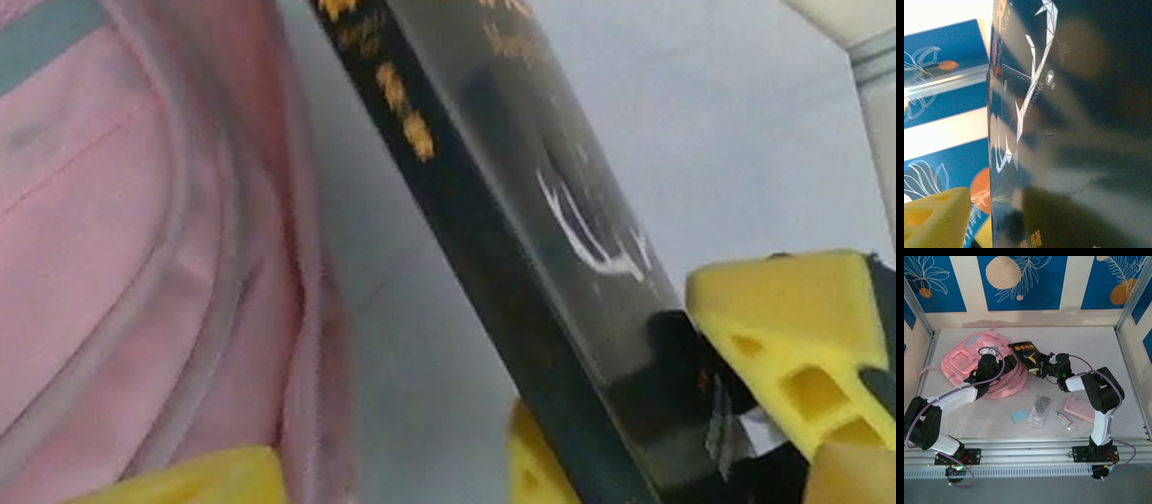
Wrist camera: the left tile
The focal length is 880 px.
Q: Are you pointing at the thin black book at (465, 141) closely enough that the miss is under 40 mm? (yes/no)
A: yes
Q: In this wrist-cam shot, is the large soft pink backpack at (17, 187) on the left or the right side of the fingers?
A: left
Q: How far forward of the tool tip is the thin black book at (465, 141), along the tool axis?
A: 2.9 in
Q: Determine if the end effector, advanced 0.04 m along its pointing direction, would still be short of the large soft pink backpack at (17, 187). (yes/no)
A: yes
